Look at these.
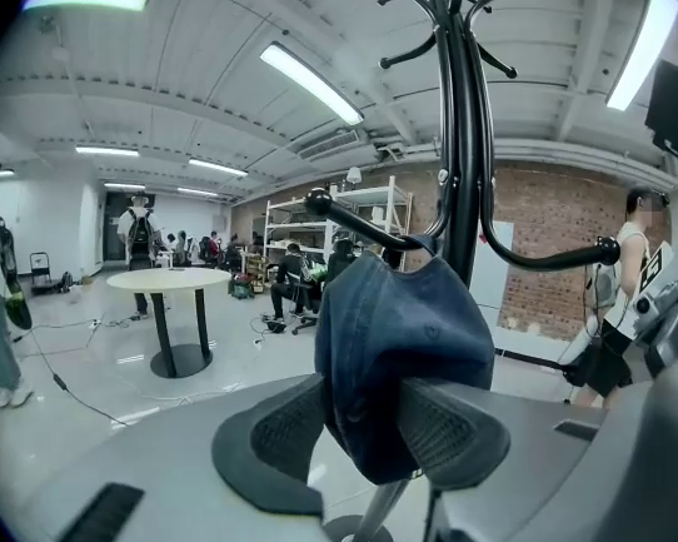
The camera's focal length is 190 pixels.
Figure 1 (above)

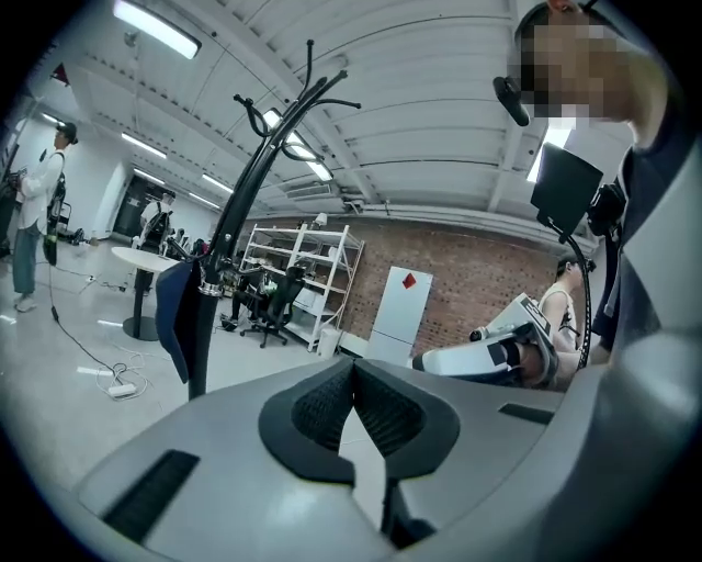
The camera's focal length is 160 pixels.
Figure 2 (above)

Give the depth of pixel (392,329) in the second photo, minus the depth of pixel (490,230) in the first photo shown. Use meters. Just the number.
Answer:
1.78
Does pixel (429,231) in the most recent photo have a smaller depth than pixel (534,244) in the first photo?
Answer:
no
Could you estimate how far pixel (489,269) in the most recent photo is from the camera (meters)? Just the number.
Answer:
2.02
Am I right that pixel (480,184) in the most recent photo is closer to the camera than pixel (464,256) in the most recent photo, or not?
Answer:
yes
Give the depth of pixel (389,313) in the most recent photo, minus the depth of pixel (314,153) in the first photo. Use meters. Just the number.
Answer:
-0.94
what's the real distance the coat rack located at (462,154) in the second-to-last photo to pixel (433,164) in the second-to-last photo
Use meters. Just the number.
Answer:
2.95
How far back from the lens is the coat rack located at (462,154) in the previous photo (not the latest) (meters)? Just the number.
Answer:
0.14
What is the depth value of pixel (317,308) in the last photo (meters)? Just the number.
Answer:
2.63
